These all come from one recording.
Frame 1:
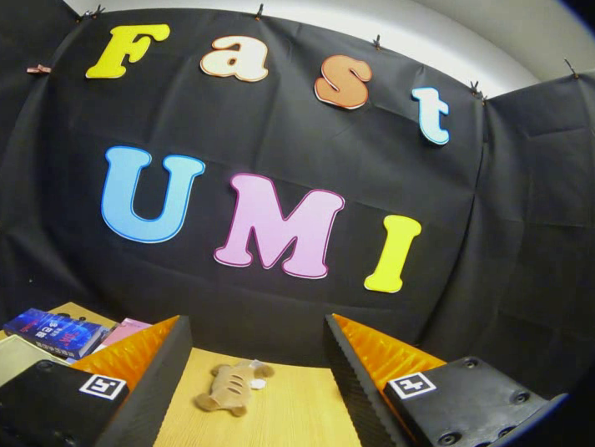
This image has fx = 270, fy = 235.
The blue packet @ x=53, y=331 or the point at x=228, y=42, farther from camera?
The point at x=228, y=42.
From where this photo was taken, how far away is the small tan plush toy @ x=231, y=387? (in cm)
~50.9 cm.
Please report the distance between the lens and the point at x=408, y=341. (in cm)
~95.8 cm.
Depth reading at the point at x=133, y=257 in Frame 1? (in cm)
~77.1 cm.
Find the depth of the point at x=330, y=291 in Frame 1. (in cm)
~88.3 cm.
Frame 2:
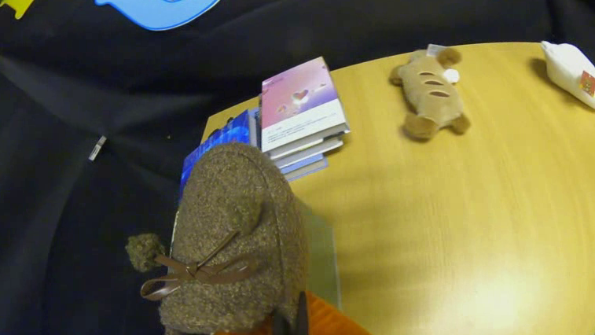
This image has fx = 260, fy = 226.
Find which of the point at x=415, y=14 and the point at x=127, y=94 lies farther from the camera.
The point at x=127, y=94.
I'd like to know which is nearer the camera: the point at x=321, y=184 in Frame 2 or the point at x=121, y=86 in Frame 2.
The point at x=321, y=184 in Frame 2.
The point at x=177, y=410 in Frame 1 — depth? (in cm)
~42.4 cm.
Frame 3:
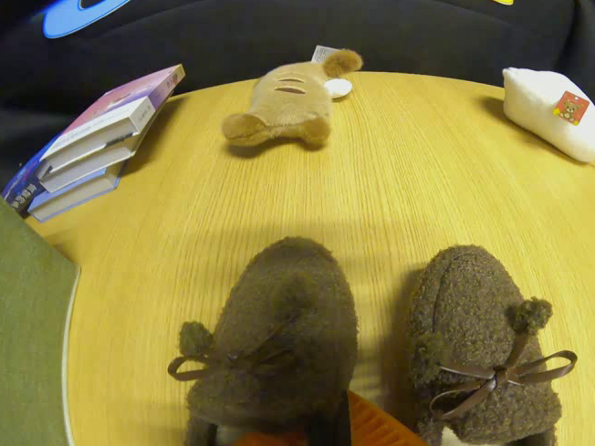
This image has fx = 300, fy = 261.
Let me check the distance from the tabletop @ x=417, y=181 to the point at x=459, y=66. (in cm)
~49.5 cm.
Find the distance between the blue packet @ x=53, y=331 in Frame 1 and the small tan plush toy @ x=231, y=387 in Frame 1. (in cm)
~48.7 cm.
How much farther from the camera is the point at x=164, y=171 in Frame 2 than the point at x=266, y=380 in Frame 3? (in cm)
87.7 cm.
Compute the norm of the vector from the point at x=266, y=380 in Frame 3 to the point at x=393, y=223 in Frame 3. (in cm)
~18.3 cm.
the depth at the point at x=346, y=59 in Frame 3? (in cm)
~37.1 cm.
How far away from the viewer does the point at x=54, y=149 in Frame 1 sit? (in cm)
~69.9 cm.
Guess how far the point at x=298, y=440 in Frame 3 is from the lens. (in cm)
~8.3 cm.
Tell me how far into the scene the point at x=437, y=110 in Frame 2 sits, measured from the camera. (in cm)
~38.1 cm.
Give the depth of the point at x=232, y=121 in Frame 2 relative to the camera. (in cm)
~61.3 cm.
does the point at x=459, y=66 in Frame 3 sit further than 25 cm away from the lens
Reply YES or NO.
YES.
